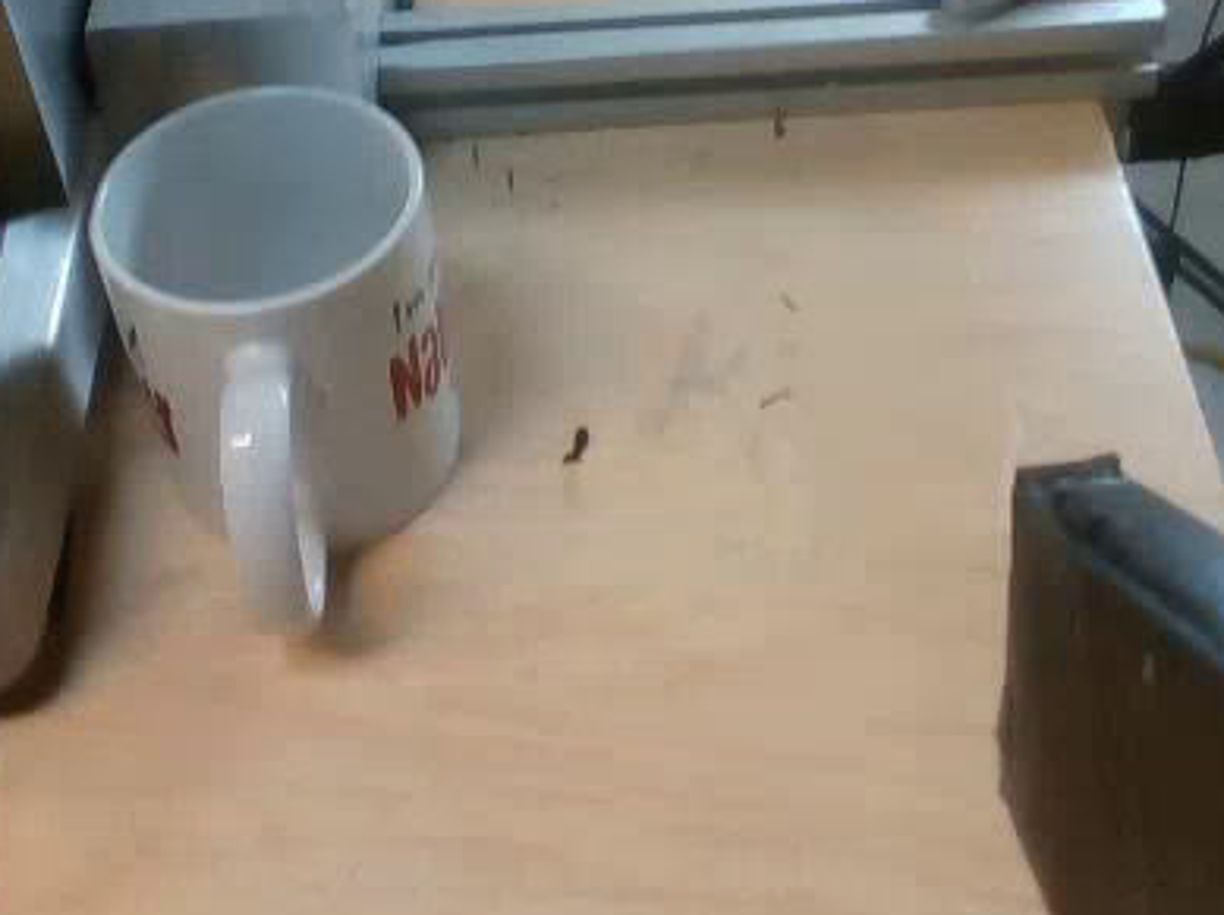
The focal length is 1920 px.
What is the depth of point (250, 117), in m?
0.491
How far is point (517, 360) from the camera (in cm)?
54.0
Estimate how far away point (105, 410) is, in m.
0.543
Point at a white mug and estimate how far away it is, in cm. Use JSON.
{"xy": [262, 227], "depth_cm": 50.3}
